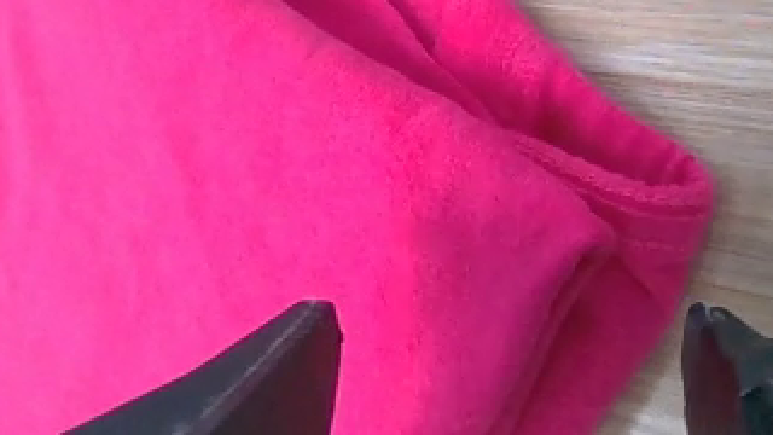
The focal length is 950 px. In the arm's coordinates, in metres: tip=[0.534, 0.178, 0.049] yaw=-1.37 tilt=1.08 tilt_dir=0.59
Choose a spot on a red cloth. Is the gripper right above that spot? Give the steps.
Red cloth: pixel (172, 126)
Going straight down, the gripper lands at: (531, 334)
Gap right in the image: about -0.093 m
Gap up in the image: about 0.042 m
Image right, in the arm's axes = (cos(yaw), sin(yaw)) = (cos(-1.37), sin(-1.37)) = (0.199, -0.980)
Image up, in the arm's axes = (-sin(yaw), cos(yaw)) = (0.980, 0.199)
Move = gap right * image right + gap up * image up = -0.093 * (0.199, -0.980) + 0.042 * (0.980, 0.199) = (0.023, 0.099) m
Target = tip + move = (0.534, 0.178) + (0.023, 0.099) = (0.557, 0.277) m
Length of the move = sqrt(0.023^2 + 0.099^2) = 0.102 m
Lined up (within 0.02 m)? 0.102 >= 0.02, so no
